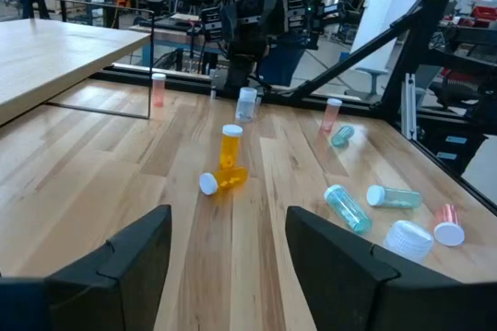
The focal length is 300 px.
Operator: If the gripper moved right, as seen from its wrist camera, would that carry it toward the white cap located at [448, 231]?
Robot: Yes
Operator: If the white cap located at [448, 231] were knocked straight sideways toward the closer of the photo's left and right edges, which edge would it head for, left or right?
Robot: Right
